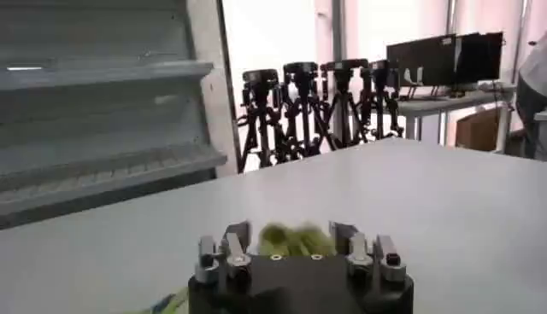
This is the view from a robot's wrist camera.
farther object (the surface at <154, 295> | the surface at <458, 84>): The surface at <458, 84>
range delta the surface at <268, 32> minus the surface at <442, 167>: 44 inches
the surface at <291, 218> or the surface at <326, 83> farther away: The surface at <326, 83>
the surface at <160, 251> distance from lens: 16 inches
